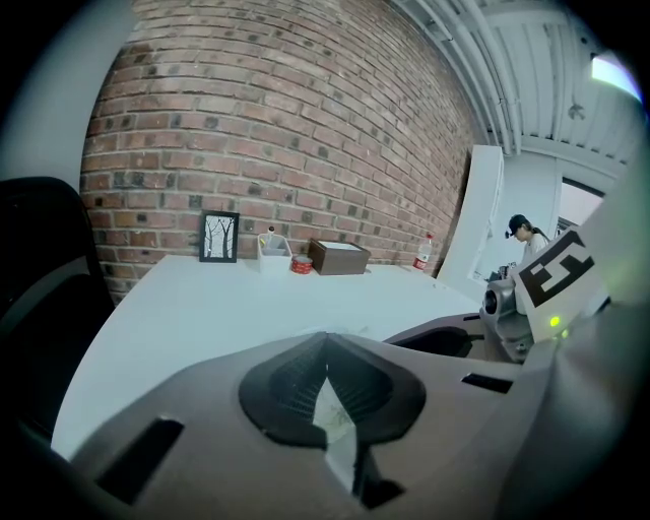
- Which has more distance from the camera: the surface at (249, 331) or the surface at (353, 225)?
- The surface at (353, 225).
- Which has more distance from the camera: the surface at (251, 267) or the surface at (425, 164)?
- The surface at (425, 164).
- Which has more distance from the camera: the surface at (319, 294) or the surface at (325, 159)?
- The surface at (325, 159).
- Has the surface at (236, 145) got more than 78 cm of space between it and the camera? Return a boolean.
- False
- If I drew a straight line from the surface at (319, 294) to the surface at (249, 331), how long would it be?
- 20.3 cm.
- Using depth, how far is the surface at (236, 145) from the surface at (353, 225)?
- 51.5 cm.
